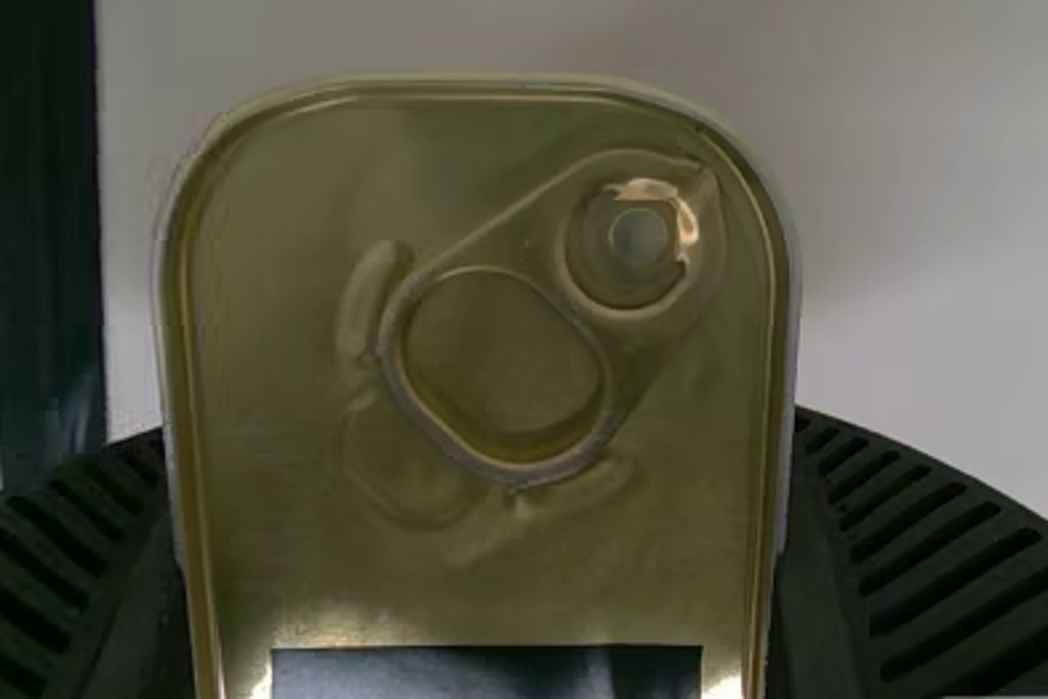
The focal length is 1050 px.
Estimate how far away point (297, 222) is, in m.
0.09
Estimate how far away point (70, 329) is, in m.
0.17
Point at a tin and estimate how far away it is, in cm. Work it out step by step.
Position in the image: (478, 316)
Edges: (180, 542), (780, 542)
Size in the image = 780 - 180 = 600 px
Physical size ≈ 5.3 cm
Distance from the camera = focal length · physical size / size in the image = 1050 · 5.3 / 600 = 9.3 cm
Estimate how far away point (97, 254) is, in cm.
16.3
